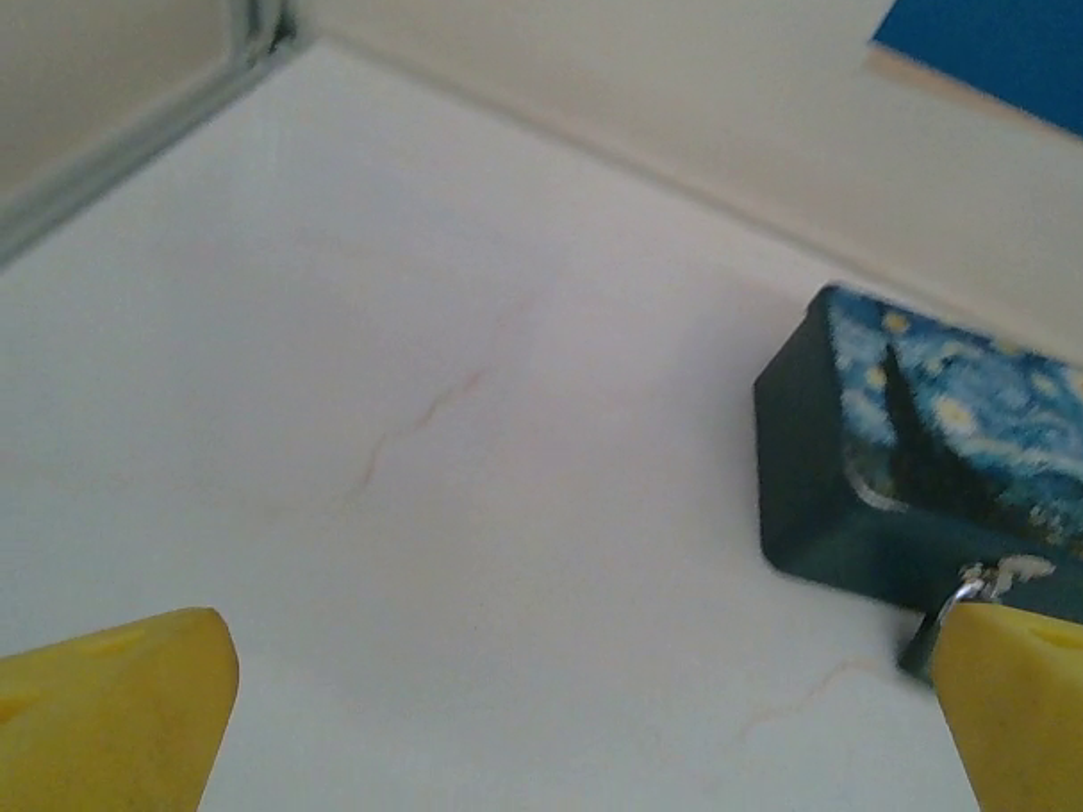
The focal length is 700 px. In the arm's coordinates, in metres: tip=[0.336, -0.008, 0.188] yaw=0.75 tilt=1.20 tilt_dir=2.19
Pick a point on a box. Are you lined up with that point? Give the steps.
Box: at (964, 455)
Spot straight below the gripper: below the picture
Offset right in the picture ≈ 0.205 m
Offset up in the picture ≈ 0.140 m
Picture right, in the arm's axes = (cos(yaw), sin(yaw)) = (cos(0.75), sin(0.75)) = (0.732, 0.682)
Picture up, in the arm's axes = (-sin(yaw), cos(yaw)) = (-0.682, 0.732)
Move = offset right × picture right + offset up × picture up = 0.205 × (0.732, 0.682) + 0.140 × (-0.682, 0.732) = (0.055, 0.242) m
New position = tip + move = (0.336, -0.008) + (0.055, 0.242) = (0.391, 0.234) m
Length of the move = √(0.055² + 0.242²) = 0.248 m
Lined up (within 0.02 m)? 0.248 ≥ 0.02, so no
